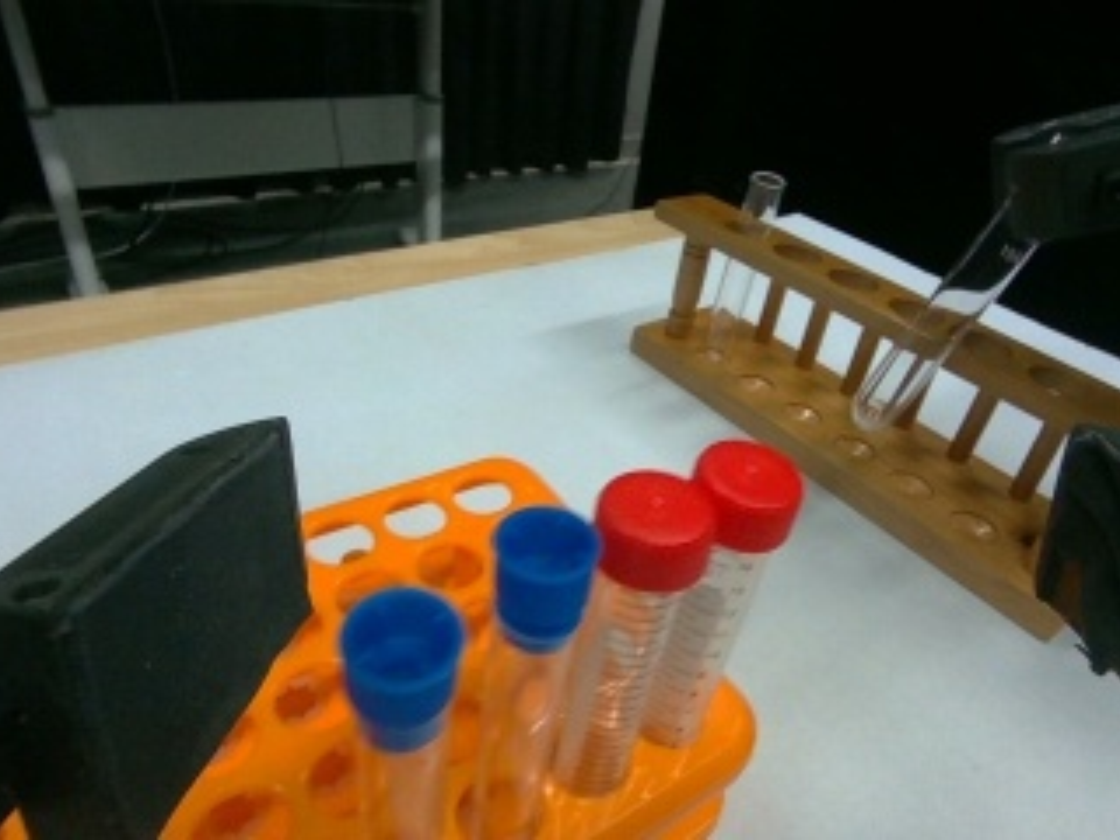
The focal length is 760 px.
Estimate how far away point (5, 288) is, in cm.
155.9
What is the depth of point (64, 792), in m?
0.057
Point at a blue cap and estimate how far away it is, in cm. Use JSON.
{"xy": [404, 624], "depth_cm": 10.3}
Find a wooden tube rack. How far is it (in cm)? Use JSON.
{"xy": [960, 509], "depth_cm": 31.8}
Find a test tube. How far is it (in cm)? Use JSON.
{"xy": [656, 519], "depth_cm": 12.6}
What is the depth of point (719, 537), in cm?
13.8
